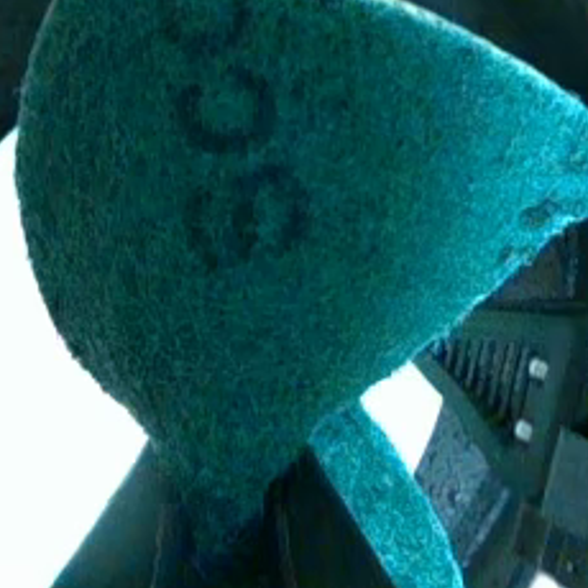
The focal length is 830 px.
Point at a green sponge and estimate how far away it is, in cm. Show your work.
Location: (305, 164)
Endpoints: (57, 325), (422, 13)
Size in pixels = √((422 − 57)² + (325 − 13)²) = 480 px
Physical size ≈ 4.7 cm
Depth = focal length × physical size / size in pixels = 830 × 4.7 / 480 = 8.1 cm
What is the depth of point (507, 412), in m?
0.254
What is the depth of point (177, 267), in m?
0.078
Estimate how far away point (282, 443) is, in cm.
7.8
